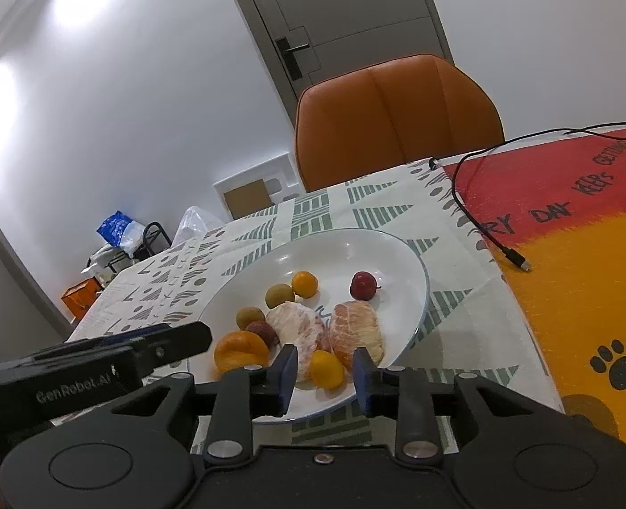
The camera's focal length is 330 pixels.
### Between the spot at pixel 356,107 and the spot at pixel 225,339, what's closest to the camera?
the spot at pixel 225,339

### How far off is the spot at pixel 220,180 from the spot at pixel 136,286? Roughly is fine. Write numbers in words.
one hundred thirty-five centimetres

### Tell me the distance from the camera to the spot at pixel 178,201. Roughly is fine. Write numbers in words.
one hundred eighty-six centimetres

### Guess how far the spot at pixel 244,222 is from the lens. Roughly is fine. Write numbers in words.
fifty-six centimetres

